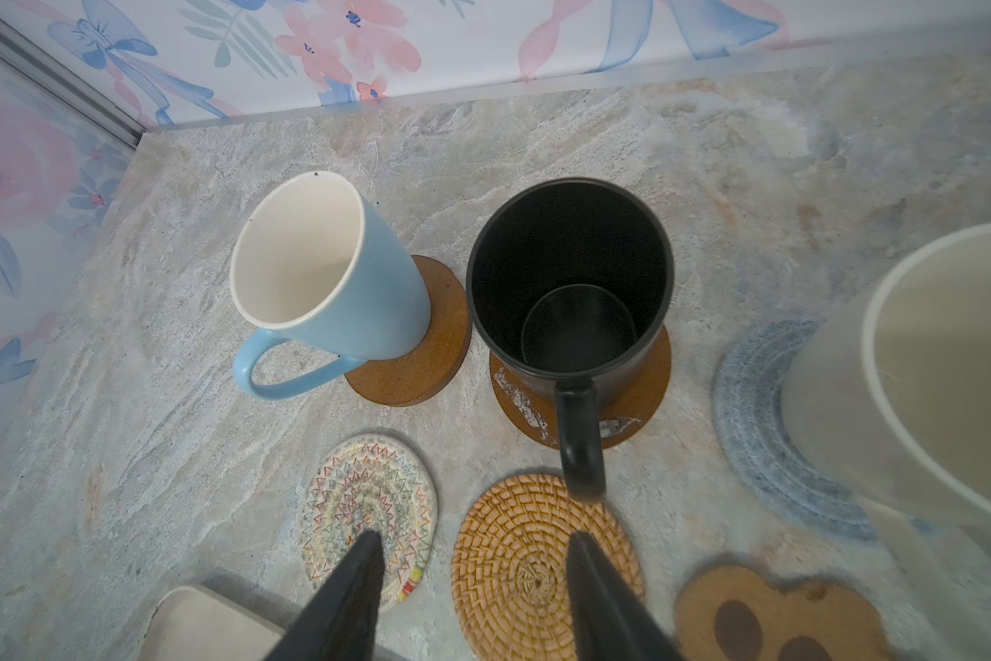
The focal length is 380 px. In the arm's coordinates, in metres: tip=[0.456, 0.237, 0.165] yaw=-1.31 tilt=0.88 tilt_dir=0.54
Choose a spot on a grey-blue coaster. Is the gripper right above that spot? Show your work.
Grey-blue coaster: at (811, 499)
Where the gripper would land: (547, 515)
Error right in the image: about 0.129 m
Error up in the image: about 0.009 m
Image right, in the arm's axes = (cos(yaw), sin(yaw)) = (cos(-1.31), sin(-1.31)) = (0.258, -0.966)
Image up, in the arm's axes = (-sin(yaw), cos(yaw)) = (0.966, 0.258)
Move = error right * image right + error up * image up = 0.129 * (0.258, -0.966) + 0.009 * (0.966, 0.258) = (0.042, -0.122) m
Target = tip + move = (0.456, 0.237) + (0.042, -0.122) = (0.498, 0.115) m
Length of the move = sqrt(0.042^2 + (-0.122)^2) = 0.129 m
Lined up (within 0.02 m)? 0.129 >= 0.02, so no
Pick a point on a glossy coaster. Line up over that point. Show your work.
Glossy coaster: at (399, 382)
Where the gripper would land: (547, 515)
Error right in the image: about -0.097 m
Error up in the image: about 0.082 m
Image right, in the arm's axes = (cos(yaw), sin(yaw)) = (cos(-1.31), sin(-1.31)) = (0.258, -0.966)
Image up, in the arm's axes = (-sin(yaw), cos(yaw)) = (0.966, 0.258)
Move = error right * image right + error up * image up = -0.097 * (0.258, -0.966) + 0.082 * (0.966, 0.258) = (0.054, 0.115) m
Target = tip + move = (0.456, 0.237) + (0.054, 0.115) = (0.510, 0.352) m
Length of the move = sqrt(0.054^2 + 0.115^2) = 0.127 m
Lined up to begin with (within 0.02 m)? 0.127 >= 0.02, so no
